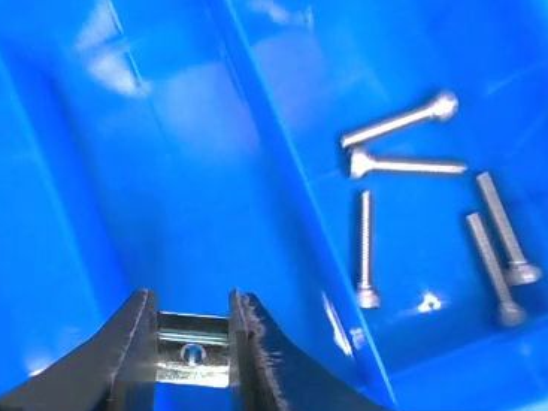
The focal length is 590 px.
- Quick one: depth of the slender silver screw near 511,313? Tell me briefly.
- 0.231 m or so.
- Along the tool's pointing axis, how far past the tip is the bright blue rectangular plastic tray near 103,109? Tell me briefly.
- Something like 0.124 m.
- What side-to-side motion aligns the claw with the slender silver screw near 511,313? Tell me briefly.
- Approximately 0.125 m right.
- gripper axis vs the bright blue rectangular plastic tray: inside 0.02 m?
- no
